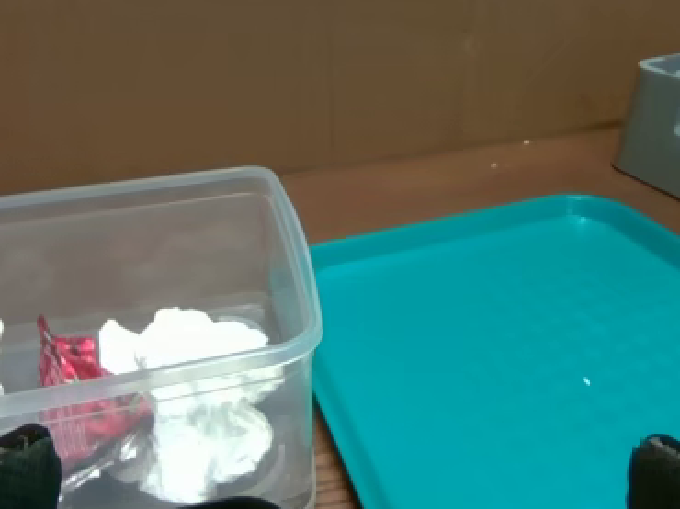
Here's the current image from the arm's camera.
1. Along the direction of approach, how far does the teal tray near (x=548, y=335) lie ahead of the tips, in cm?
24.5 cm.
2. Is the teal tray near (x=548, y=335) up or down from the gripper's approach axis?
Down.
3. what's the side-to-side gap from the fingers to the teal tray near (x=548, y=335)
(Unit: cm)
Right: 12.8 cm.
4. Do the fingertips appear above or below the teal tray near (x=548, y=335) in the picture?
Below.
